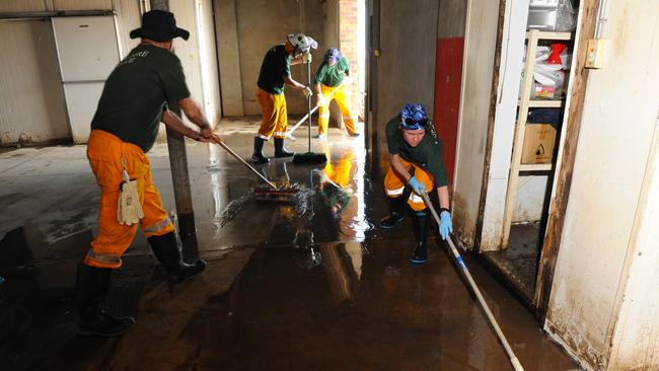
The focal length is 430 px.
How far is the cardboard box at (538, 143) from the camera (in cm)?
328.3
